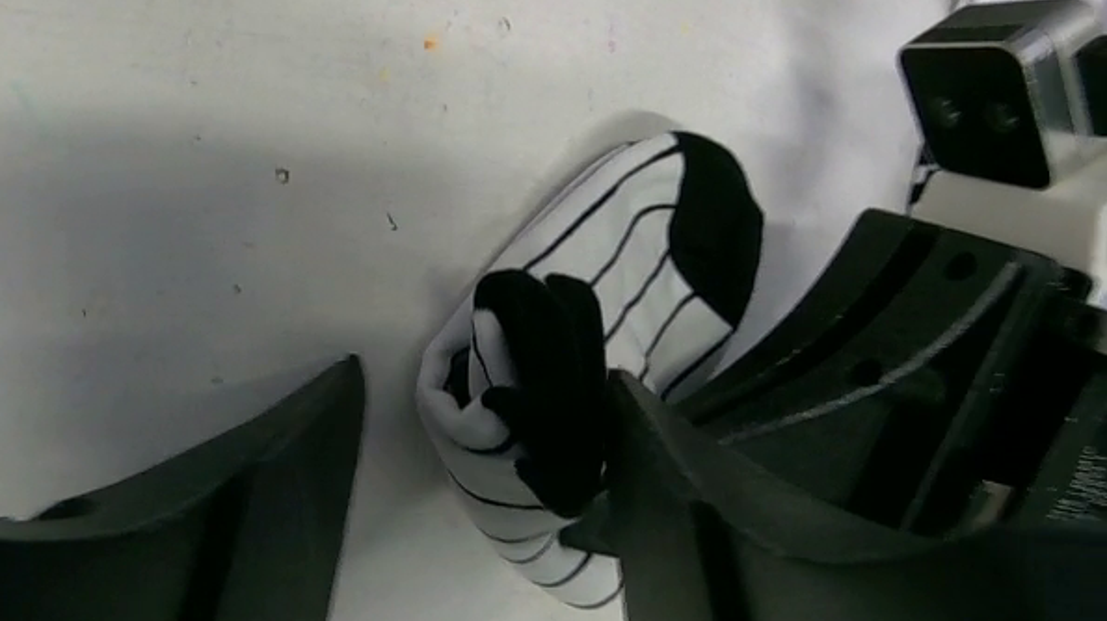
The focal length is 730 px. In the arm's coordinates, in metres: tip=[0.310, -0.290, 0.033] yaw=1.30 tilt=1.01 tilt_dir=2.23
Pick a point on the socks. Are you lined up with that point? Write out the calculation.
Socks: pixel (598, 318)
Where the gripper would land, going straight down: (481, 381)
Gap right in the image ≈ 0.018 m
Gap up in the image ≈ 0.012 m
Image right, in the arm's axes = (cos(yaw), sin(yaw)) = (cos(1.30), sin(1.30)) = (0.267, 0.964)
Image up, in the arm's axes = (-sin(yaw), cos(yaw)) = (-0.964, 0.267)
Move = gap right × image right + gap up × image up = 0.018 × (0.267, 0.964) + 0.012 × (-0.964, 0.267) = (-0.007, 0.021) m
Target = tip + move = (0.310, -0.290) + (-0.007, 0.021) = (0.303, -0.269) m
Length of the move = √((-0.007)² + 0.021²) = 0.022 m
Lined up (within 0.02 m)? 0.022 ≥ 0.02, so no
